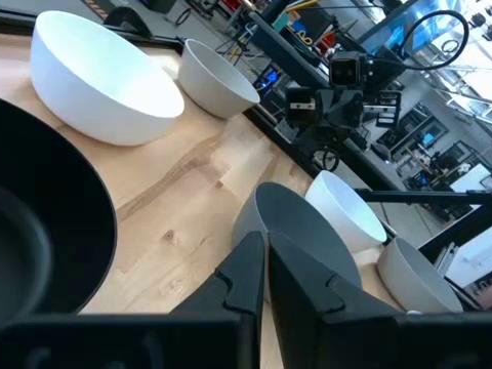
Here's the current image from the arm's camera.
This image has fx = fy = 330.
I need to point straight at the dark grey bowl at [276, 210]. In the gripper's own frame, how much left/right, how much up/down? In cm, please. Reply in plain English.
Aligning the claw with the dark grey bowl at [276, 210] in gripper coordinates takes 3.4 cm right and 9.2 cm down.
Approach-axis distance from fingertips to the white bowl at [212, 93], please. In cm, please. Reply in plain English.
Looking down the gripper's axis, the fingertips are behind the white bowl at [212, 93] by 44.1 cm.
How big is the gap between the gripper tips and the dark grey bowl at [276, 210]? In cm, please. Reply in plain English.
The gap between the jaw tips and the dark grey bowl at [276, 210] is about 25.7 cm.
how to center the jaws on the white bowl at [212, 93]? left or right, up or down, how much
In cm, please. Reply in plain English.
To face the white bowl at [212, 93] head-on, the hand should translate 4.6 cm left and 1.6 cm up.
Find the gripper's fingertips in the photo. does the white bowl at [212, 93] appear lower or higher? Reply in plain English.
In the photo, the white bowl at [212, 93] appears higher than the gripper's fingertips.
